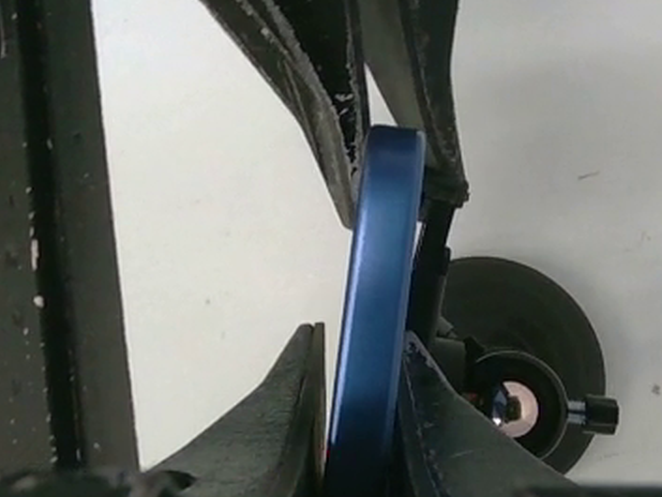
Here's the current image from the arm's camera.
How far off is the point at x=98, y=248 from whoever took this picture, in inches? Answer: 15.1 in.
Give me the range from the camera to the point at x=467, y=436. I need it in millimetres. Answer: 89 mm.
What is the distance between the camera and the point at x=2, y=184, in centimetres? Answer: 38.9 cm.
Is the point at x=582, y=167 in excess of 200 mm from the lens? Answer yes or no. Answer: Yes.
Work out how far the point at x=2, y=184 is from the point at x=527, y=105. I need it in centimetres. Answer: 27.2 cm.
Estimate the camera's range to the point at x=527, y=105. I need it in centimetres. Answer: 35.6 cm.
